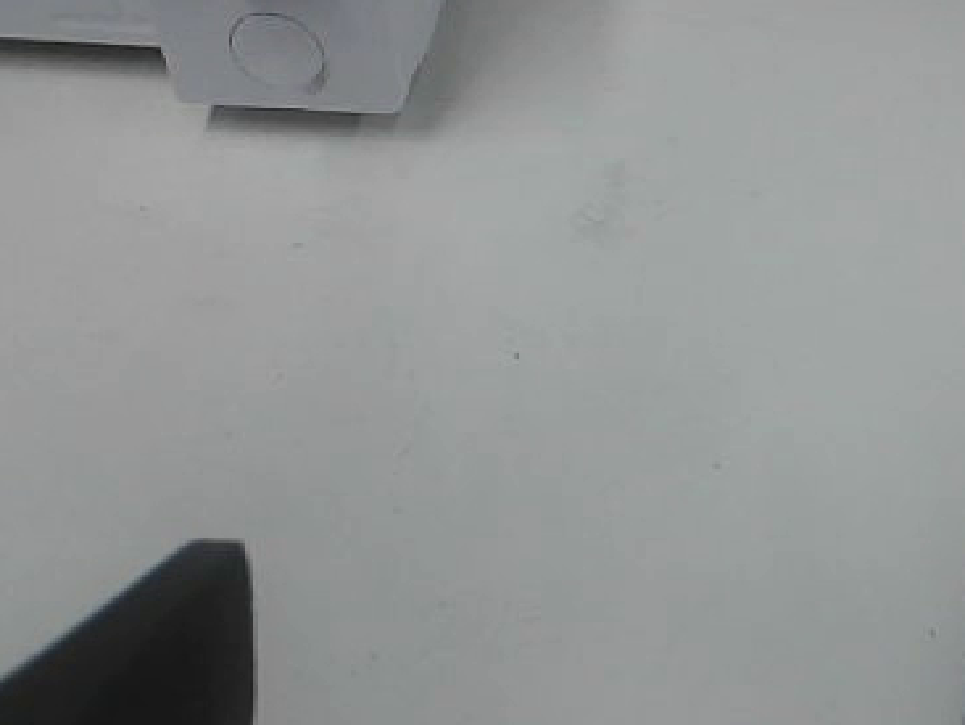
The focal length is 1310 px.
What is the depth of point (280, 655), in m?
0.386
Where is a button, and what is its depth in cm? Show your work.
Position in the image: (275, 51)
Edges: (230, 35), (325, 67)
Apparent size = √((325 − 230)² + (67 − 35)²) = 100 px
Actual size ≈ 3.7 cm
Distance = focal length × actual size / apparent size = 1310 × 3.7 / 100 = 48.5 cm
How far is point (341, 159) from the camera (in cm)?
53.3
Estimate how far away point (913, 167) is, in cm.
53.0
